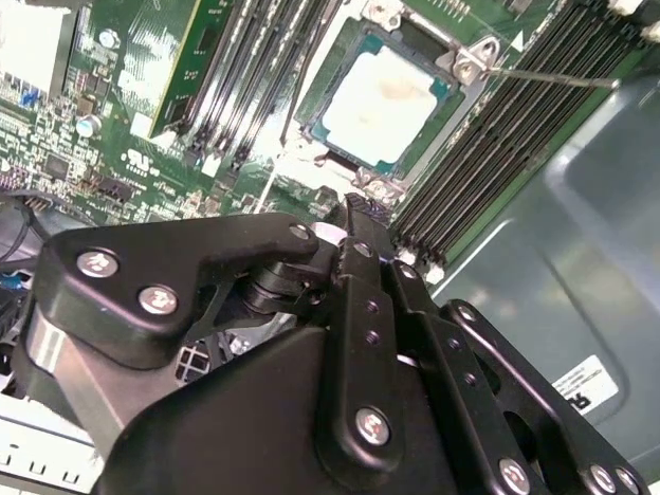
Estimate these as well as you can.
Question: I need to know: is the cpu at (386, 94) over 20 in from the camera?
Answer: Nope

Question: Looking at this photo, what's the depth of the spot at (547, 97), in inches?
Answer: Close to 7.7 in.

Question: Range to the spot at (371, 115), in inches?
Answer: That's 7.7 in.

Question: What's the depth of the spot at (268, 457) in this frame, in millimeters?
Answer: I'd estimate 58 mm.

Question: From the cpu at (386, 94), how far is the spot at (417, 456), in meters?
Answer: About 0.160 m apart.

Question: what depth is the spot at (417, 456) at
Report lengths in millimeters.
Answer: 70 mm from the camera.

